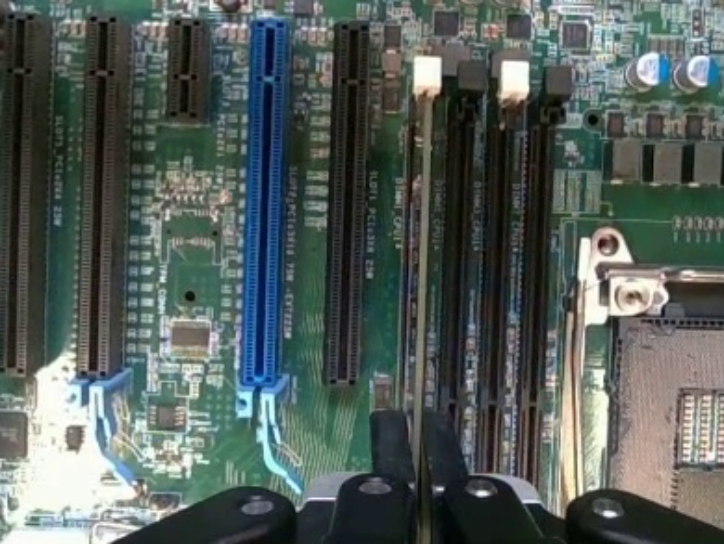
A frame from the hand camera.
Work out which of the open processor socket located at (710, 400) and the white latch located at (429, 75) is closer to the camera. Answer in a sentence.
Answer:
Between the open processor socket located at (710, 400) and the white latch located at (429, 75), the one that comes first in depth is the white latch.
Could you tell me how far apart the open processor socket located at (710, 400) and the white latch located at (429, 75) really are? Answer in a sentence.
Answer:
The straight-line distance between the open processor socket located at (710, 400) and the white latch located at (429, 75) is 0.11 meters.
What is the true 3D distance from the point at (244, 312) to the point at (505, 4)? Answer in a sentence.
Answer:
Going straight from the point at (244, 312) to the point at (505, 4) covers 0.10 meters.
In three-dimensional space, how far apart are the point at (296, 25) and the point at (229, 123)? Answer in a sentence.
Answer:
A straight line from the point at (296, 25) to the point at (229, 123) would be 0.03 meters long.
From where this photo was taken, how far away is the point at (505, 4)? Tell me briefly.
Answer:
The point at (505, 4) is at a depth of 0.18 meters.
